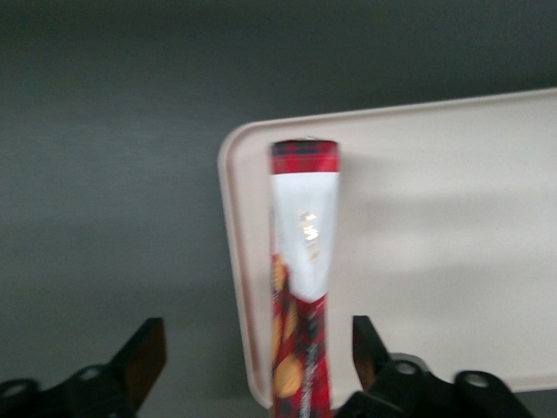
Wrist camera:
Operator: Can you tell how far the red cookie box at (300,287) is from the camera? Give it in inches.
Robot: 7.6
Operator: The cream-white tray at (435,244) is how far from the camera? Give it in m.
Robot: 0.308
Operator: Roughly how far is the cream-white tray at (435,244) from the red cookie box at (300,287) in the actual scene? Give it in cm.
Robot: 17.4
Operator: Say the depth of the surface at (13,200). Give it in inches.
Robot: 12.1
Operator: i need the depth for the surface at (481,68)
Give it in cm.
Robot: 29.2
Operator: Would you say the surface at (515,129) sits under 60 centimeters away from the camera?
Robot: yes
